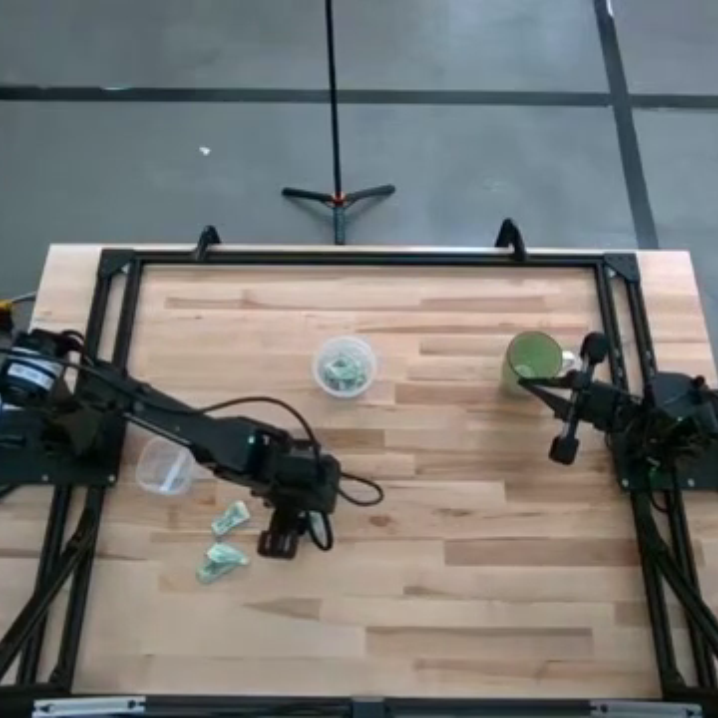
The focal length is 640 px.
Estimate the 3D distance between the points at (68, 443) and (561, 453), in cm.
67.9
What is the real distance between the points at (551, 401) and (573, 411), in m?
0.036
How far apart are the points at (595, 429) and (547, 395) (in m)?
0.091
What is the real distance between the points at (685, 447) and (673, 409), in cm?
16.0
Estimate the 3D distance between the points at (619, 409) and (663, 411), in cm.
7.2
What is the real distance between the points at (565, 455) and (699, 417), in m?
0.177
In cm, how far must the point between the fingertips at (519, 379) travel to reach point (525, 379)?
1.0
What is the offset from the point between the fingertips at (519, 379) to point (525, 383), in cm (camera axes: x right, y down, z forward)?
0.6, 0.5, -0.8
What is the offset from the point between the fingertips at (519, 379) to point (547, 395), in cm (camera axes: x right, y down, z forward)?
3.4, 2.2, -1.9
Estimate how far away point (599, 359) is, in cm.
86.7
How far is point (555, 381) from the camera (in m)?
0.888
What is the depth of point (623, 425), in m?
0.864
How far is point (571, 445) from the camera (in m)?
0.862
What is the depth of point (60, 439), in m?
0.880
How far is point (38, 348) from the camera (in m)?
0.677
